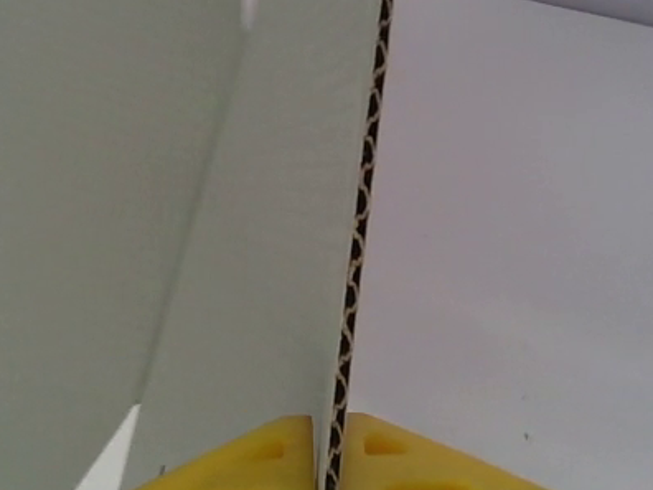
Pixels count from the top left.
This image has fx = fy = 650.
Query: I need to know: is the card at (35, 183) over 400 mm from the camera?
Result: no
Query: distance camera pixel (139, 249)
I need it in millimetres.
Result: 210 mm
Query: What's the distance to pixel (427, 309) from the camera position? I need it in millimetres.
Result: 393 mm
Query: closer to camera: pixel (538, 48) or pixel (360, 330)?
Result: pixel (360, 330)
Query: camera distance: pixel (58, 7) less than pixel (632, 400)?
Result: yes
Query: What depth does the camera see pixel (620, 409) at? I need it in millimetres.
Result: 352 mm
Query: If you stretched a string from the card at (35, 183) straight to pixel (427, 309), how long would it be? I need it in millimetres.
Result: 254 mm
